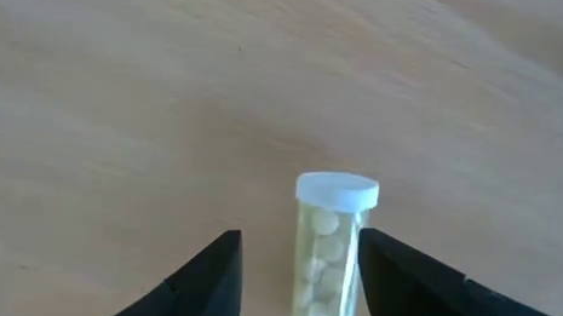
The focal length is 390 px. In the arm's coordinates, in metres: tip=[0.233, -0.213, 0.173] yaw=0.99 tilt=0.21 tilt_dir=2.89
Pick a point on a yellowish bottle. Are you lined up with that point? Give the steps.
Yellowish bottle: at (337, 195)
Going straight down, the gripper lands at: (302, 220)
Error right in the image ≈ 0.010 m
Error up in the image ≈ 0.012 m
Image right, in the arm's axes = (cos(yaw), sin(yaw)) = (cos(0.99), sin(0.99)) = (0.549, 0.836)
Image up, in the arm's axes = (-sin(yaw), cos(yaw)) = (-0.836, 0.549)
Move = error right × image right + error up × image up = 0.010 × (0.549, 0.836) + 0.012 × (-0.836, 0.549) = (-0.005, 0.015) m
New position = tip + move = (0.233, -0.213) + (-0.005, 0.015) = (0.228, -0.198) m
Distance to move = √((-0.005)² + 0.015²) = 0.016 m
Lined up (within 0.02 m)? 0.016 < 0.02, so yes
